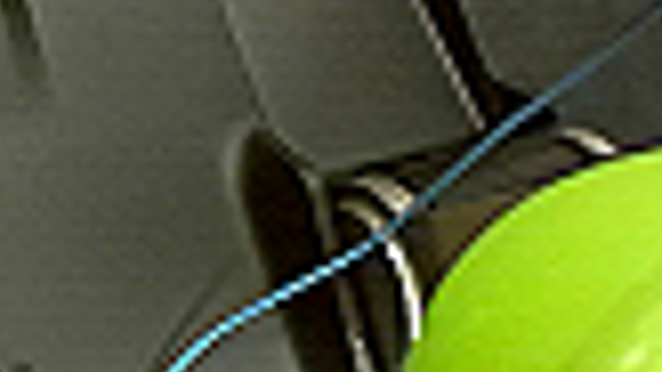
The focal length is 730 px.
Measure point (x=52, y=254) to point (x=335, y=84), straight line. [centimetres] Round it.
24 centimetres
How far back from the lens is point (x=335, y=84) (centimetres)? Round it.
55 centimetres
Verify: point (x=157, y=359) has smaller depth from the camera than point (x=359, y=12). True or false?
True
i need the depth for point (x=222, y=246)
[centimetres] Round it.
44 centimetres
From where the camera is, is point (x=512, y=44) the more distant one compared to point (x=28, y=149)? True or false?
True
